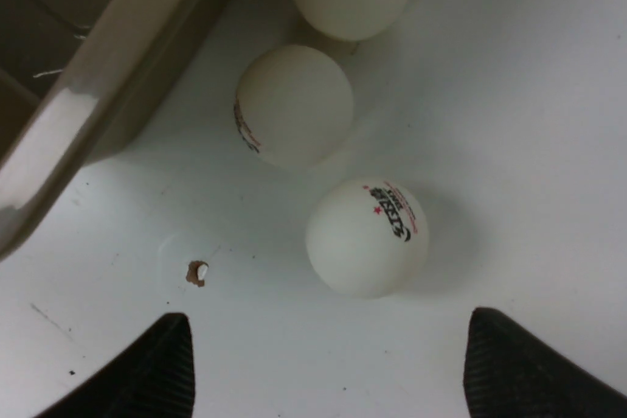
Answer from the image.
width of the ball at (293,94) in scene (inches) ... 1.5
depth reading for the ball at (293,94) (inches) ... 6.6
